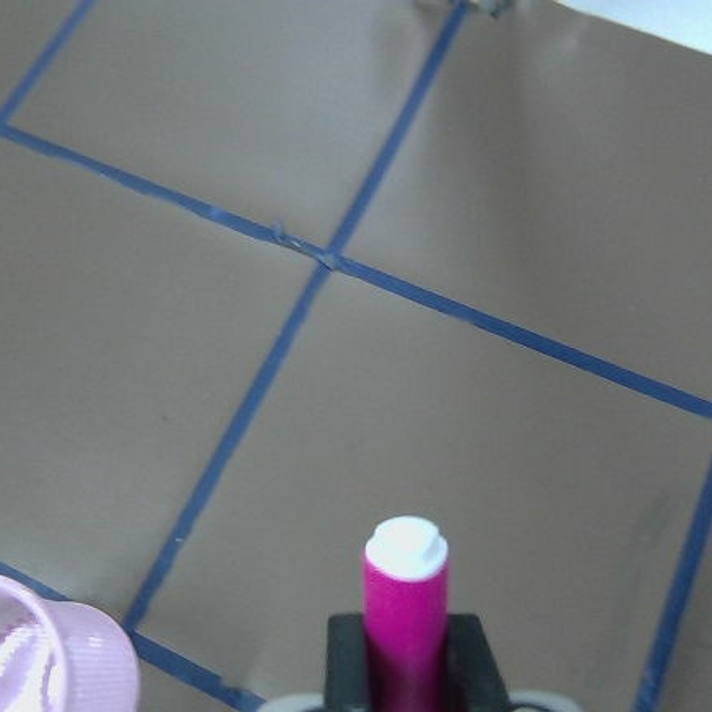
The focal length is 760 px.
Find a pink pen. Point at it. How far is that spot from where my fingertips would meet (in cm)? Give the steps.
Where the fingertips would meet: pixel (403, 662), depth ≈ 16.0 cm
Pink pen: pixel (407, 551), depth ≈ 13.6 cm
Ahead = object depth - fingertip depth = 13.6 - 16.0 = -2.4 cm
Right of the fingertips ≈ -0.1 cm
Down from the fingertips ≈ -2.9 cm
Straight-line distance = sqrt(ahead^2 + right^2 + down^2) = sqrt((-2.4)^2 + (-0.1)^2 + (-2.9)^2) = 3.8 cm
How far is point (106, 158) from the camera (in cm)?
48.7
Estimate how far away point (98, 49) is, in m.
0.518
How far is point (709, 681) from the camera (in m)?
0.364
